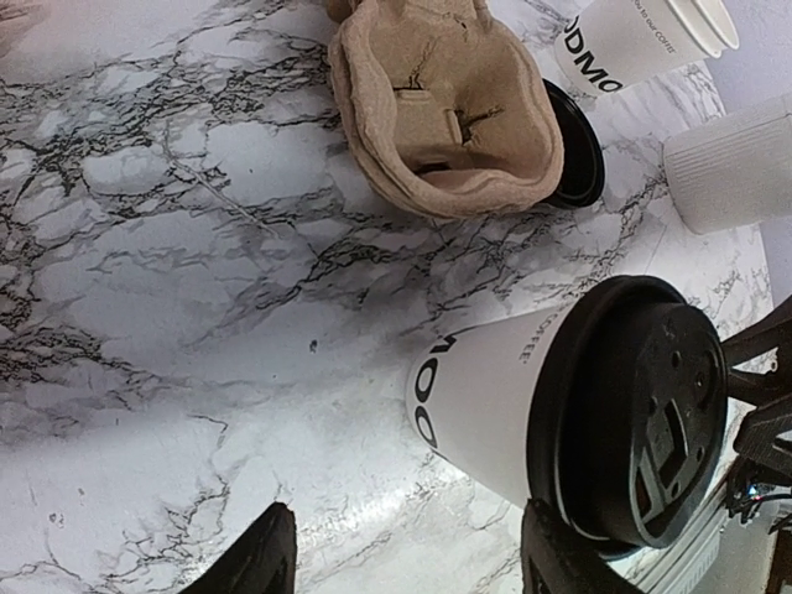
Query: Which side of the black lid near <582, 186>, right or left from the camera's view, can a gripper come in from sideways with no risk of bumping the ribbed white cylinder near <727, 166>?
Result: left
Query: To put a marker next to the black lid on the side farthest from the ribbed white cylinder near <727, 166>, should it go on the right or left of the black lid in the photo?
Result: left
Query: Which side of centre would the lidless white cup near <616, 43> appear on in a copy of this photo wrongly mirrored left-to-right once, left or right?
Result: left
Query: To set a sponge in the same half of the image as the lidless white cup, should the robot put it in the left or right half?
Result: right
